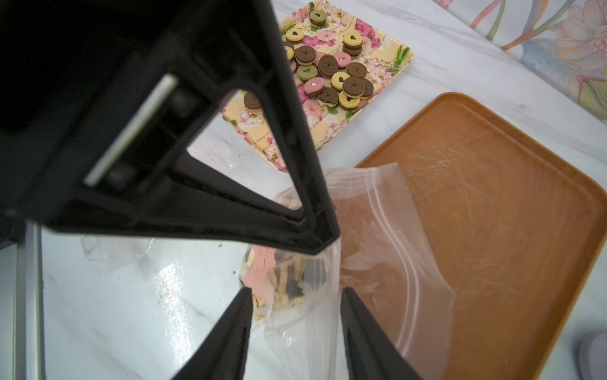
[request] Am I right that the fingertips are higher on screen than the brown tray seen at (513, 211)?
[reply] no
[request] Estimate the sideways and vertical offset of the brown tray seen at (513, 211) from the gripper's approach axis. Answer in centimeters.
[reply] right 24.6 / down 4.8
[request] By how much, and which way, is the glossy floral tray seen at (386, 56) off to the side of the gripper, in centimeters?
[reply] right 14.7
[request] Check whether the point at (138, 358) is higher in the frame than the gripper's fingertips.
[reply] no
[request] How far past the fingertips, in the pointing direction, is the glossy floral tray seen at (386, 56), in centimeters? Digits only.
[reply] 34.0
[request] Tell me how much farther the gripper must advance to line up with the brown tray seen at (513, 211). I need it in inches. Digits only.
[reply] 5.6
